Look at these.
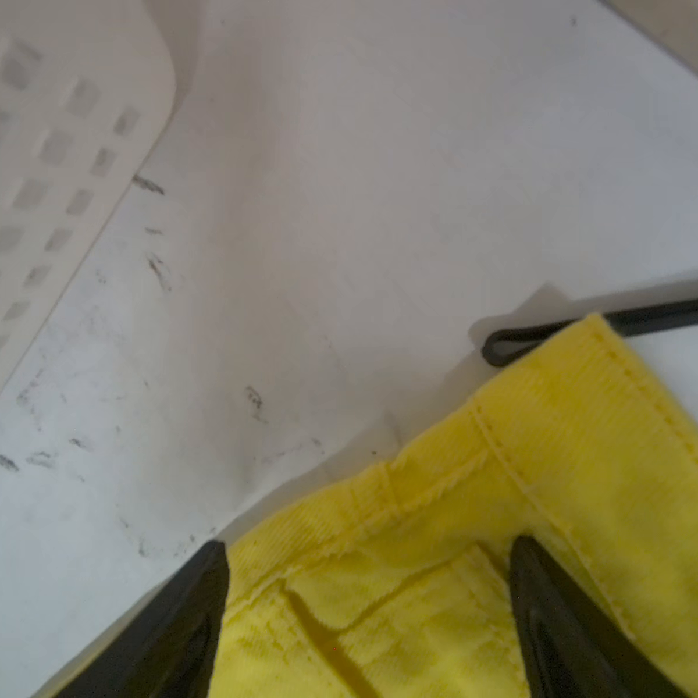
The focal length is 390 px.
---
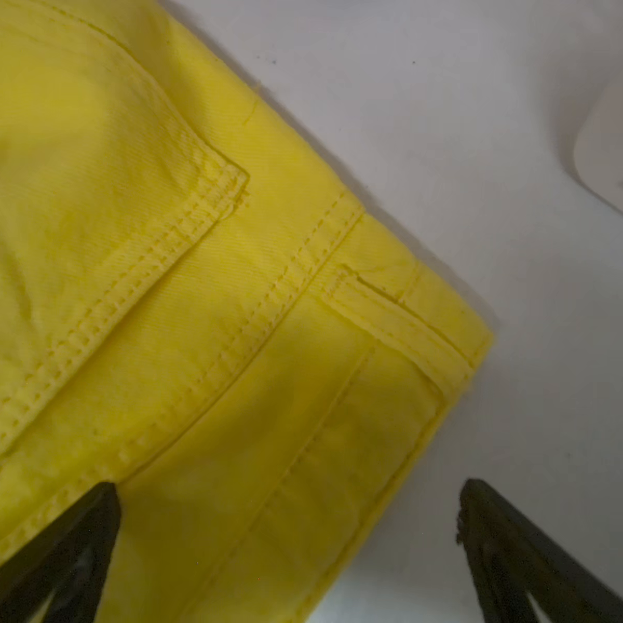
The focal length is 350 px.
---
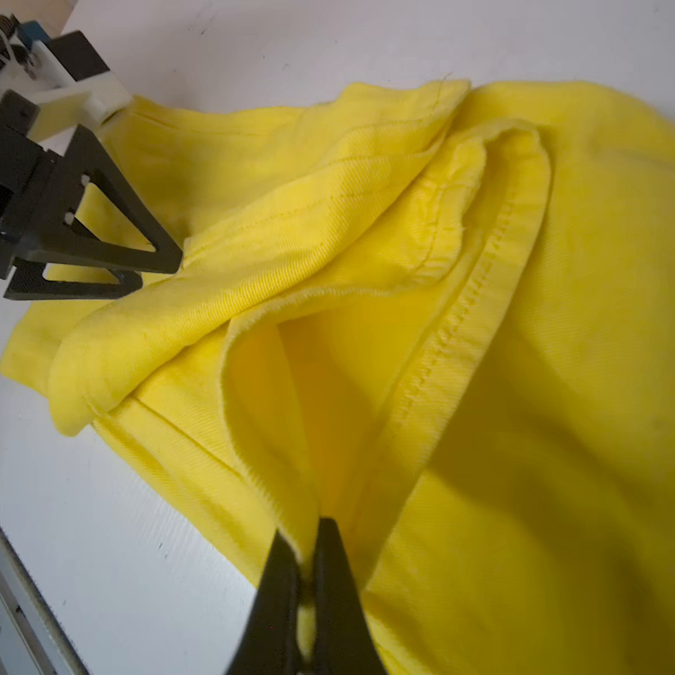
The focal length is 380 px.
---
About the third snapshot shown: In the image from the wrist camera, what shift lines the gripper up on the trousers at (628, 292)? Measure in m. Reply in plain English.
Shift 0.120 m right and 0.037 m up.

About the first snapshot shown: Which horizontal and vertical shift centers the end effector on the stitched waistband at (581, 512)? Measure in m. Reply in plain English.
Shift 0.050 m right and 0.015 m up.

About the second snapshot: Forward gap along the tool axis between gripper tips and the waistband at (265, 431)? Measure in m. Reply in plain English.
Looks like 0.023 m.

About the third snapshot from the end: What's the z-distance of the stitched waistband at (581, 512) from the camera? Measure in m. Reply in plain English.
The depth is 0.088 m.

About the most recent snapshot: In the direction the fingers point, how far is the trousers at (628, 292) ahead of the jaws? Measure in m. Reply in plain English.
Approximately 0.064 m.

